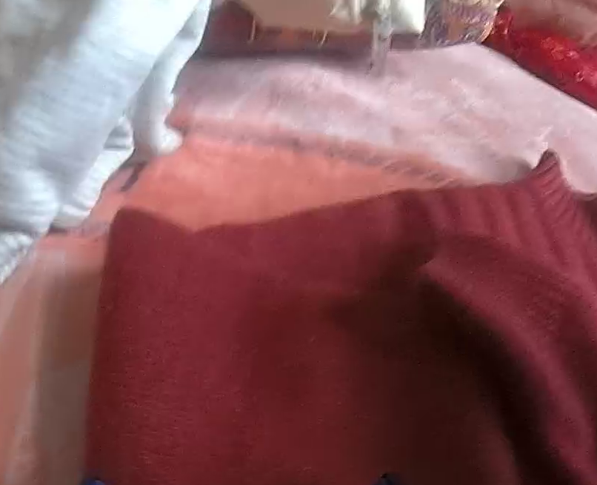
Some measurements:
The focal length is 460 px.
Pixel (263, 241) vs pixel (164, 338): is the first one nearer the camera? Answer yes or no.
No.
Pixel (260, 34) vs pixel (458, 249): is the first one nearer the camera? Answer yes or no.
No.
Pixel (195, 288) vs pixel (97, 451): is the first one nearer the camera? Answer yes or no.
No.
Estimate depth: pixel (5, 298).
190 mm.
What's the 3D distance pixel (5, 298) to pixel (164, 338)?
117 mm.
